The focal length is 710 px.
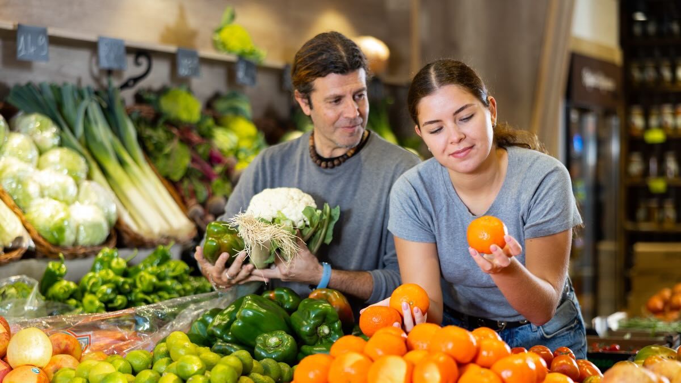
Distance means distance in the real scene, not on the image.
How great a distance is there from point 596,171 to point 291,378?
17.5 feet

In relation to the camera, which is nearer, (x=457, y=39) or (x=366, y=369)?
(x=366, y=369)

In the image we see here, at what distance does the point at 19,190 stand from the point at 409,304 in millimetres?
1904

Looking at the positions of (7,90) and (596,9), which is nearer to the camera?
(7,90)

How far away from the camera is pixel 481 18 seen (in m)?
5.56

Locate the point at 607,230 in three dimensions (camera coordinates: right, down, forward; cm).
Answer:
(255, 37, 676)

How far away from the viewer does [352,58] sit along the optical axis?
8.02ft

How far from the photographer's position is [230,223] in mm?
2330

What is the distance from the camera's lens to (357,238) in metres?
2.57

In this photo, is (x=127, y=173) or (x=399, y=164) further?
(x=127, y=173)

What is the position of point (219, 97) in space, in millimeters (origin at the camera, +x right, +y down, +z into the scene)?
(-731, -568, 4293)

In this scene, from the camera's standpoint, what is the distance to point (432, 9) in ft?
18.3

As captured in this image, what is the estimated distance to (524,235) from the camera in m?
2.01

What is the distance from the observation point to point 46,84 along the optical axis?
3223 millimetres

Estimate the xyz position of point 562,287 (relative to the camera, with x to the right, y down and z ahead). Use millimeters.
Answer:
(606, 262, 1936)

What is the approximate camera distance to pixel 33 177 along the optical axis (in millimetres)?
2967

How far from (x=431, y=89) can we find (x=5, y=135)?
197 centimetres

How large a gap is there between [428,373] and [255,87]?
11.4 feet

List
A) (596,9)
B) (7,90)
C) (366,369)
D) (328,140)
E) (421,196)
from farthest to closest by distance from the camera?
(596,9) → (7,90) → (328,140) → (421,196) → (366,369)

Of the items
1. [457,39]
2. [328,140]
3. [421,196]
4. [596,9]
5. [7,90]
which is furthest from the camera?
[596,9]

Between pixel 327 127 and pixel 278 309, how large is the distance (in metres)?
0.74

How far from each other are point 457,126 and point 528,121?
362cm

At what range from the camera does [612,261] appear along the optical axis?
6.87 m
